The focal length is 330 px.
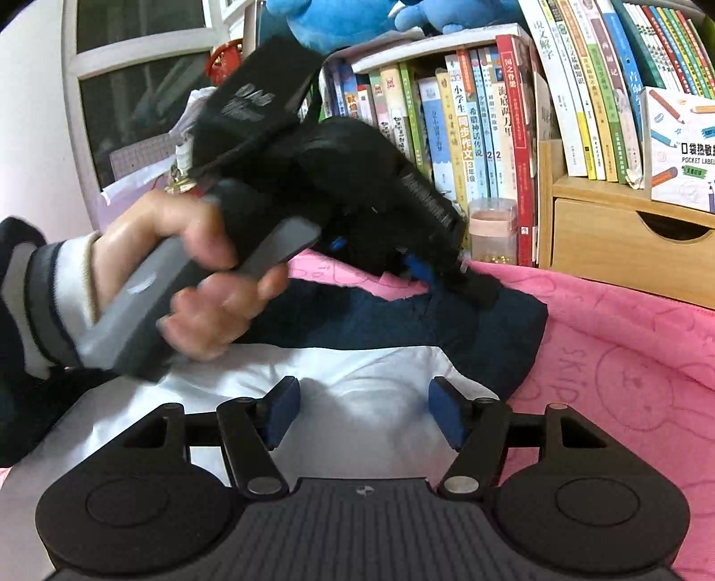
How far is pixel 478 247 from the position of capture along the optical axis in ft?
1.028

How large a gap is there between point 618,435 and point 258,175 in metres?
0.213

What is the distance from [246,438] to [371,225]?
0.377 feet

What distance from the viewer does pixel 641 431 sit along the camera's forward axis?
0.398 feet

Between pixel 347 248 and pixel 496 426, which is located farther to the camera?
pixel 347 248

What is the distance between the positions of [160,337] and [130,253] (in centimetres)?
4.1

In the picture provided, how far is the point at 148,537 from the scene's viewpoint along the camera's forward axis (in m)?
0.035

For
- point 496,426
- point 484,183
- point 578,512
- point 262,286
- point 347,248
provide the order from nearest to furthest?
point 578,512 → point 496,426 → point 262,286 → point 347,248 → point 484,183

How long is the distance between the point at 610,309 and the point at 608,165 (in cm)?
15.0

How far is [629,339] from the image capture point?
0.175 meters

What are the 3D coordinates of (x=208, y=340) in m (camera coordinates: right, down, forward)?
(-0.069, 0.014, 0.137)

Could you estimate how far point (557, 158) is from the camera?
0.253 meters

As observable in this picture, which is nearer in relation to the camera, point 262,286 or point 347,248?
point 262,286

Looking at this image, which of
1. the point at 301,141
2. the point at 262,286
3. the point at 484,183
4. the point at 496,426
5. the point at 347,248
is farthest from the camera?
the point at 484,183

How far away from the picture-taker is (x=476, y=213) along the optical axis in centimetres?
31.8

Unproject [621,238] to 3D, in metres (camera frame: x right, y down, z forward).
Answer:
(0.208, -0.056, 0.208)

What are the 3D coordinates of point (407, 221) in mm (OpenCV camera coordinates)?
(18, -36, 136)

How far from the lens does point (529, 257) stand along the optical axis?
282mm

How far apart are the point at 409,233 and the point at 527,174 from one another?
0.614ft

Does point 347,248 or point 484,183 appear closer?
point 347,248

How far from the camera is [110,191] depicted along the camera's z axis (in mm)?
479

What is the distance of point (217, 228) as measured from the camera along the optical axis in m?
0.124

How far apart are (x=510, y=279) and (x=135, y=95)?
0.834 metres
